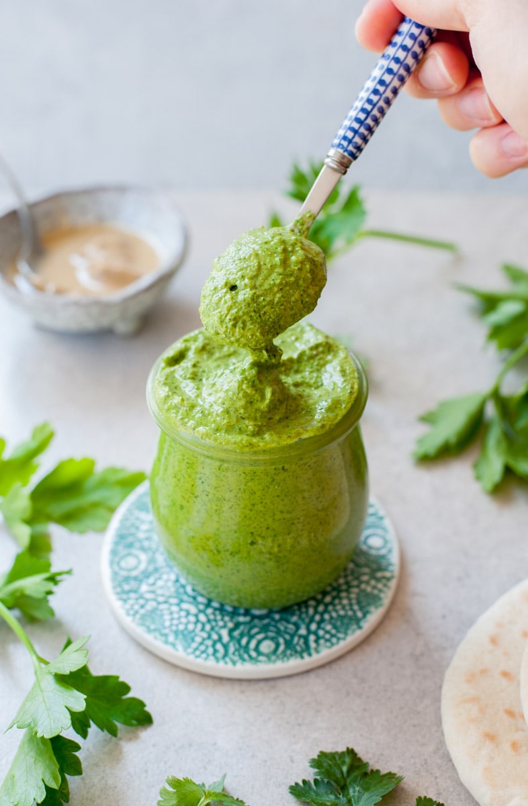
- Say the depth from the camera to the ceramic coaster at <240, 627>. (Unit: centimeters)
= 43.7
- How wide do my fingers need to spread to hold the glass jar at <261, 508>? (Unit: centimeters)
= 6.9
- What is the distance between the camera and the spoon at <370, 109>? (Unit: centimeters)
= 39.9
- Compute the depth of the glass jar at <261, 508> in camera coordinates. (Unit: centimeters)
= 40.4
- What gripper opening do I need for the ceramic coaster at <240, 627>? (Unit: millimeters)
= 95
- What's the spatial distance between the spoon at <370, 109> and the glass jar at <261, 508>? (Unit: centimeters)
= 12.9
